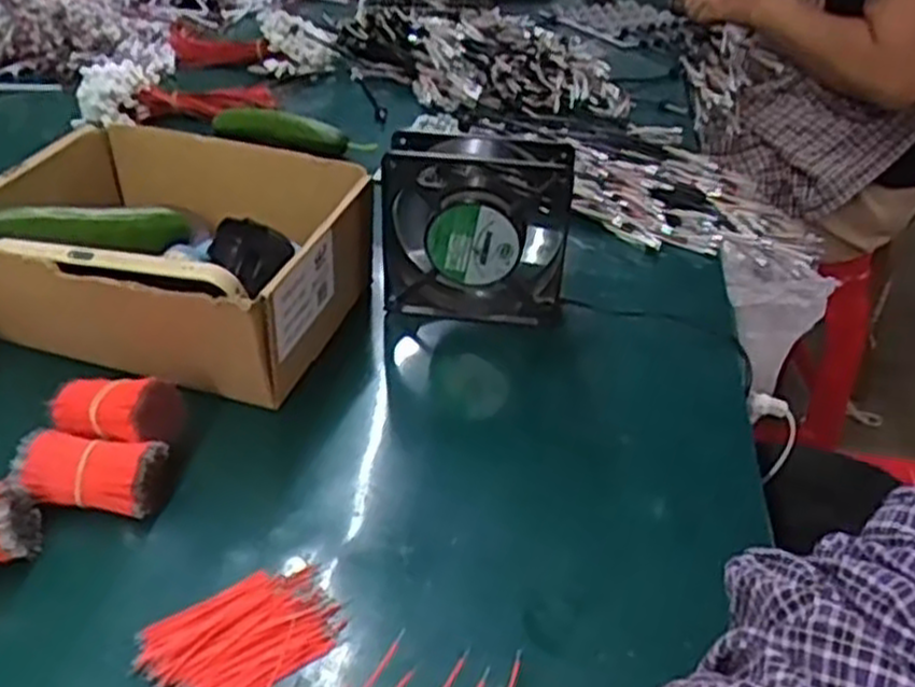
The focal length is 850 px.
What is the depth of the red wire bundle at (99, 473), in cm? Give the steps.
Endpoints: (10, 464), (166, 483)
Physical size ~ 8.1 cm
Size in pixels = sqrt((166 - 10)**2 + (483 - 464)**2) = 157 px
Distance from the camera = focal length * physical size / size in pixels = 850 * 8.1 / 157 = 43.9 cm
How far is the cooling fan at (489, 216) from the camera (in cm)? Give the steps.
Endpoints: (477, 136), (477, 322)
Physical size ~ 12.5 cm
Size in pixels = 322 - 136 = 186 px
Distance from the camera = focal length * physical size / size in pixels = 850 * 12.5 / 186 = 57.1 cm
